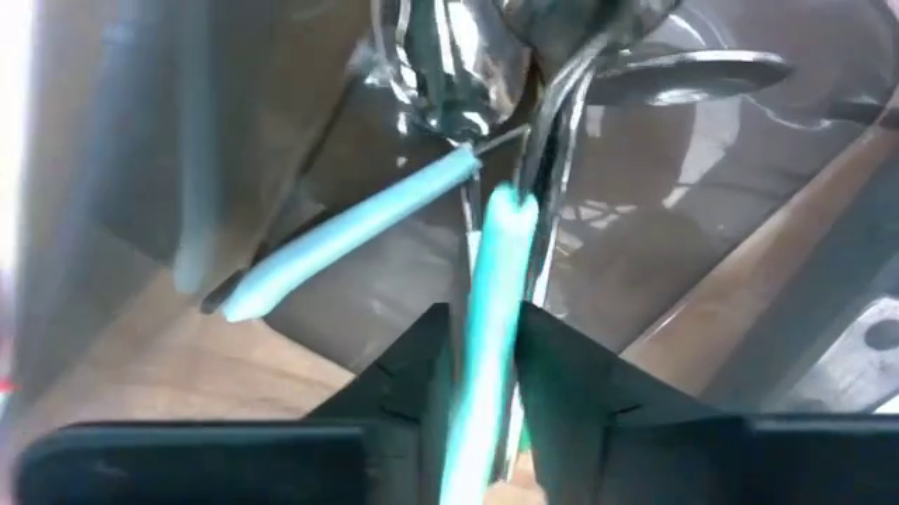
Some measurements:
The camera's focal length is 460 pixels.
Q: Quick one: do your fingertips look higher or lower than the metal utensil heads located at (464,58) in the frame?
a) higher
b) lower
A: b)
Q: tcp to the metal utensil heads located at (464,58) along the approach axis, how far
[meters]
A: 0.013m.
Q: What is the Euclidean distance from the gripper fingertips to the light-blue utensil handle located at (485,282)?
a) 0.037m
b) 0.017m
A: b)
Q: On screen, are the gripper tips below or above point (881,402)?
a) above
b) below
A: a)
